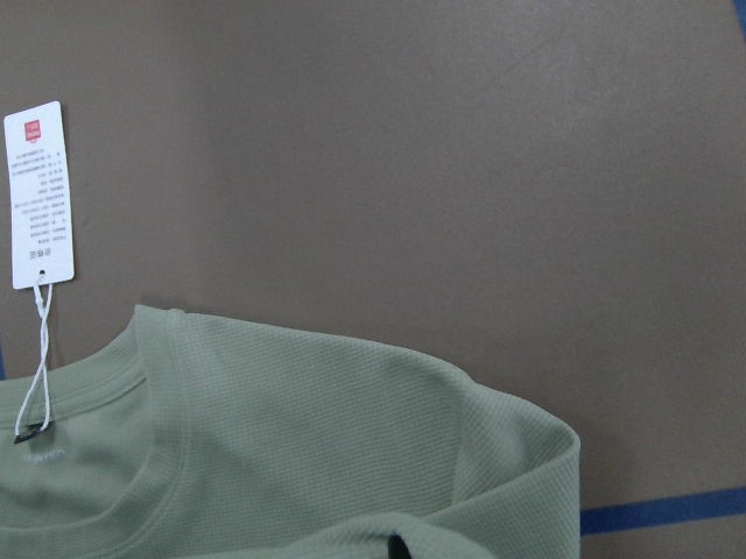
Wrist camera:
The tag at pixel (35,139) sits 301 millimeters from the camera.
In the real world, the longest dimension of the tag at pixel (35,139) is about 100 millimeters.
